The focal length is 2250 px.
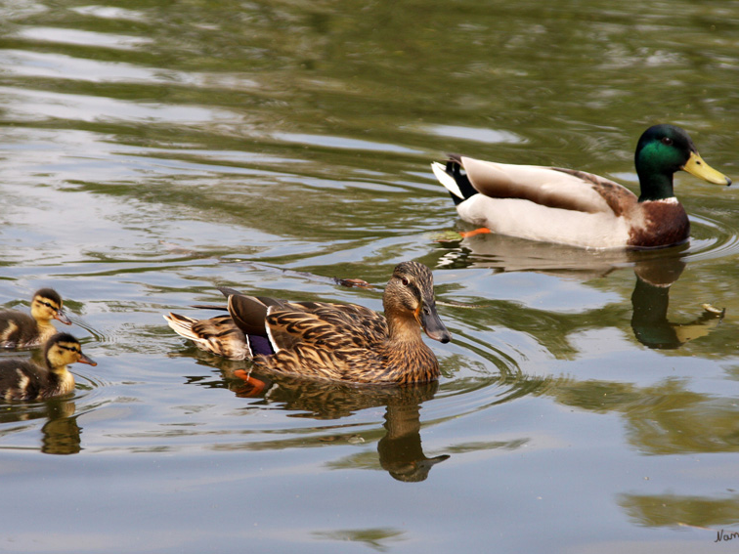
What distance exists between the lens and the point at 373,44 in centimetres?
3297

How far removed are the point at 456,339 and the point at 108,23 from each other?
65.3ft

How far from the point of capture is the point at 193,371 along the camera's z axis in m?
13.5

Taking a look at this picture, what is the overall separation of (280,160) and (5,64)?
769cm

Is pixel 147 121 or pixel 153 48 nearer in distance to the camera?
pixel 147 121

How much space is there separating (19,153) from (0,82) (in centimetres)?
571

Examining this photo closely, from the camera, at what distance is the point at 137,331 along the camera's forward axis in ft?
47.5

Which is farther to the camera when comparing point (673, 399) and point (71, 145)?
point (71, 145)

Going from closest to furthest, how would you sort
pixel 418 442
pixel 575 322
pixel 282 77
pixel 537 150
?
pixel 418 442 → pixel 575 322 → pixel 537 150 → pixel 282 77

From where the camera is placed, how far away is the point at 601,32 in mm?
33364

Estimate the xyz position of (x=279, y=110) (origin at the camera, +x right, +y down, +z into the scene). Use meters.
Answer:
(-1.09, -2.00, 27.06)

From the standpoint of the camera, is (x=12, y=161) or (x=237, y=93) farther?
(x=237, y=93)

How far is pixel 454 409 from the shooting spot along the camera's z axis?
12487 mm

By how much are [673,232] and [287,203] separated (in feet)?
11.6

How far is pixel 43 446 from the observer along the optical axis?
36.9 feet

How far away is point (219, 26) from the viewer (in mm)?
34113

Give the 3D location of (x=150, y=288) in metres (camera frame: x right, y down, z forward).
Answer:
(-1.55, 0.08, 15.95)

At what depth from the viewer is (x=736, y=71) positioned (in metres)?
30.3

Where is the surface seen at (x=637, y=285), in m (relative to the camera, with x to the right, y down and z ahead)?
(2.11, 0.07, 17.70)

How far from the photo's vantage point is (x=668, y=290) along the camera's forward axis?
17.5 meters

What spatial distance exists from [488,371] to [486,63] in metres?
18.2

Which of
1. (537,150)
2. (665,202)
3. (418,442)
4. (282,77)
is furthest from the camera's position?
(282,77)

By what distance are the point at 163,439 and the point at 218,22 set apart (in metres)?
23.6
